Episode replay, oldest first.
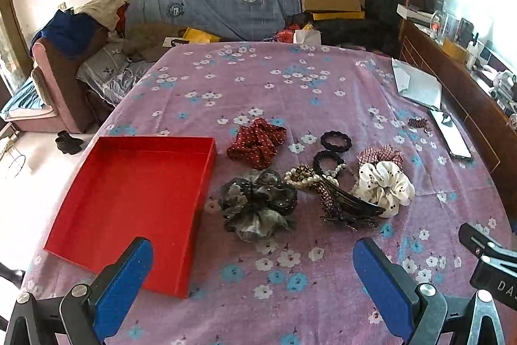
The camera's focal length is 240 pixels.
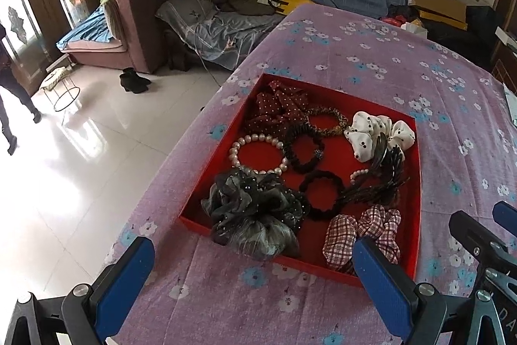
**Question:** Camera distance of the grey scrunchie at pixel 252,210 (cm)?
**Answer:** Approx. 18.7 cm.

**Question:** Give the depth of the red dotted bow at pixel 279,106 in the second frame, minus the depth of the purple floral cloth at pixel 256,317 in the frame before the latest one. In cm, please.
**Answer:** 6.4 cm.

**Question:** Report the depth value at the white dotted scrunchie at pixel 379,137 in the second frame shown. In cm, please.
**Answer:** Approx. 26.2 cm.

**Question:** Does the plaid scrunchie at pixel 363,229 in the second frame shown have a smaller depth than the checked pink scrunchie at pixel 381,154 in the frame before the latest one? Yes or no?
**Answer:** Yes.

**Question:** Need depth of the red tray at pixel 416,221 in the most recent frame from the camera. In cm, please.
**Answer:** Approx. 20.6 cm.

